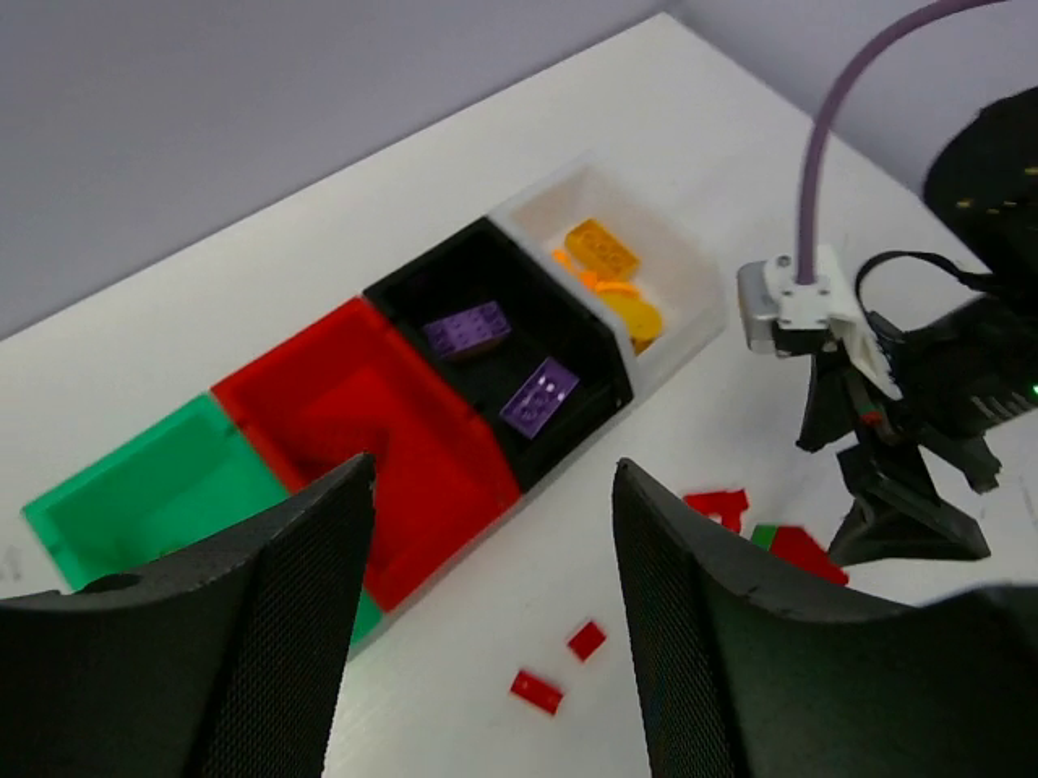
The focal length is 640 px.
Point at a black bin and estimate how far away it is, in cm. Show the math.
Location: (425, 294)
Edges: (436, 246), (589, 437)
Apparent size = √((589 − 436)² + (437 − 246)²) = 245 px
Real size ≈ 18.4 cm
Depth = focal length × real size / apparent size = 640 × 18.4 / 245 = 48.1 cm
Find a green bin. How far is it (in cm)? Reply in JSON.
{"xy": [137, 501], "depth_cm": 42.0}
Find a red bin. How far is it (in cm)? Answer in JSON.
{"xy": [373, 438], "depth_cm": 47.3}
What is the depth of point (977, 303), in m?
0.284
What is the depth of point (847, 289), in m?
0.271
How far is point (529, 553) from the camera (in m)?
0.460
